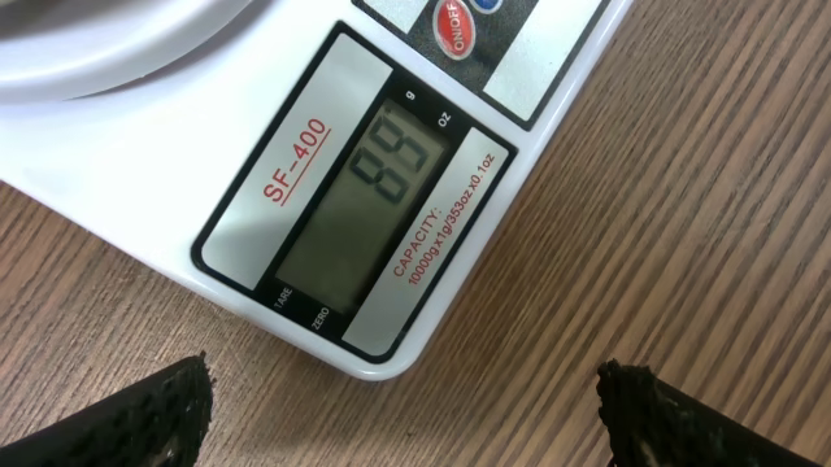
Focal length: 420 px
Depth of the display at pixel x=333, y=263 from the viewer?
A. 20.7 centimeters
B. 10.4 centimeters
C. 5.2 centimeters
B
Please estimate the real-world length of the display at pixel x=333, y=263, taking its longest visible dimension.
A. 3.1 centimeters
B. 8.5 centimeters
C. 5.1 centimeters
C
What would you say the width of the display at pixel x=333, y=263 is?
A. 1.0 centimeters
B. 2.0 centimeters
B
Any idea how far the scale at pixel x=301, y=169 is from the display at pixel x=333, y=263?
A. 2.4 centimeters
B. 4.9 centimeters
A
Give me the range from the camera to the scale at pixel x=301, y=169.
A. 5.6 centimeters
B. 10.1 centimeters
B
